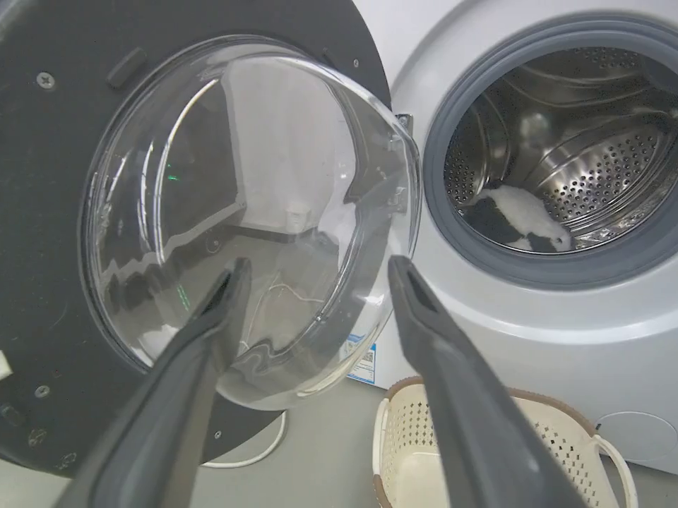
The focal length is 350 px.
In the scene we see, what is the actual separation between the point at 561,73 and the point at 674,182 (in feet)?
1.057

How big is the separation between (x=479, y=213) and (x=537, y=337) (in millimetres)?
267

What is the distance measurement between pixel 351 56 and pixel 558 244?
21.14 inches

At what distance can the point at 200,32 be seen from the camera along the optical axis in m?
0.214

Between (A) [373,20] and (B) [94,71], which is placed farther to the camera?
(A) [373,20]

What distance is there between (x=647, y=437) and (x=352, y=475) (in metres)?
0.467

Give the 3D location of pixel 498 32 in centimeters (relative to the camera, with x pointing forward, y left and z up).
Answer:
(39.1, -18.5, 25.6)

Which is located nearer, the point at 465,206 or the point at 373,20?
the point at 373,20

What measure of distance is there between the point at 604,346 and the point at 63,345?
0.617m

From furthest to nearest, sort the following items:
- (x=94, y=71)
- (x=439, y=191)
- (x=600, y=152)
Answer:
(x=600, y=152) → (x=439, y=191) → (x=94, y=71)

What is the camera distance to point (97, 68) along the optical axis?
17.7 cm

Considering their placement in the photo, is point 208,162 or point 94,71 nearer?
point 94,71

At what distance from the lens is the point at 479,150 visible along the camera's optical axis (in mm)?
795

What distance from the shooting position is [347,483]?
58.0 cm

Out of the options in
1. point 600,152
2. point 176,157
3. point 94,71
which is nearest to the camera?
point 94,71

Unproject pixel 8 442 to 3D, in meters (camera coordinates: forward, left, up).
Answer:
(0.180, 0.188, -0.108)

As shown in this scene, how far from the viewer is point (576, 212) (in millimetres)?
711

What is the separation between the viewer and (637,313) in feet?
1.539

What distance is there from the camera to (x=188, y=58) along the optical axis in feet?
0.690

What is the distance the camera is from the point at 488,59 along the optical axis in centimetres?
40.8

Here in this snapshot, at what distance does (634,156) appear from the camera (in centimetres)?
64.3

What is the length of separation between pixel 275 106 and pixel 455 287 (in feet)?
1.386

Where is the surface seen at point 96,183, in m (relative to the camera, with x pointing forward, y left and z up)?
(0.187, 0.139, 0.040)
